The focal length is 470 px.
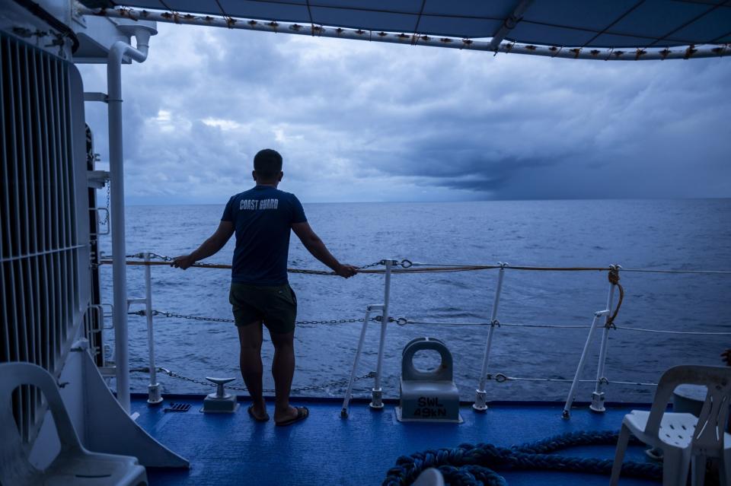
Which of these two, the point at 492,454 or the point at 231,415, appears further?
the point at 231,415

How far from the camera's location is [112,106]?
233cm

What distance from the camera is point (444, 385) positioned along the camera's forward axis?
320cm

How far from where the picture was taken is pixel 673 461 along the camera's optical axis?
1.78 meters

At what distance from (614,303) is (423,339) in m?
13.7

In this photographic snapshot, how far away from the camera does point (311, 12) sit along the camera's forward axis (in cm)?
261

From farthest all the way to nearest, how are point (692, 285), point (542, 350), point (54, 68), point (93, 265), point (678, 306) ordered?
point (692, 285) > point (678, 306) > point (542, 350) > point (93, 265) > point (54, 68)

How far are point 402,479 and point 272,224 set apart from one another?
146cm

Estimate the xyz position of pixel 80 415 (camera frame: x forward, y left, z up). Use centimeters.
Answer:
(223, 135, -82)

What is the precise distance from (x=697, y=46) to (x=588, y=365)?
8330mm

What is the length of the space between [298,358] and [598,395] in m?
7.81

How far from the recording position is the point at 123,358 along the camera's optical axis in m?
2.46

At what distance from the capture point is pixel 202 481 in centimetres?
233

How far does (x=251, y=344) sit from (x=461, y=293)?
14751mm

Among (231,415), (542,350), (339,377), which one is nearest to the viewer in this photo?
(231,415)

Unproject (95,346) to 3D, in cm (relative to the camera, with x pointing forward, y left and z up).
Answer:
(253, 145, -56)

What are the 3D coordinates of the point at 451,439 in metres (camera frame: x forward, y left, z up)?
(2.86, -0.52, -1.20)

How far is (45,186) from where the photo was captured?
76.4 inches

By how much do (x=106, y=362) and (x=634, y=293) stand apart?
17734 millimetres

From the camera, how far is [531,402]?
134 inches

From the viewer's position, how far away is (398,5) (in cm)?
243

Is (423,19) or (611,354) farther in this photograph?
(611,354)

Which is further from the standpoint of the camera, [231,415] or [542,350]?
[542,350]
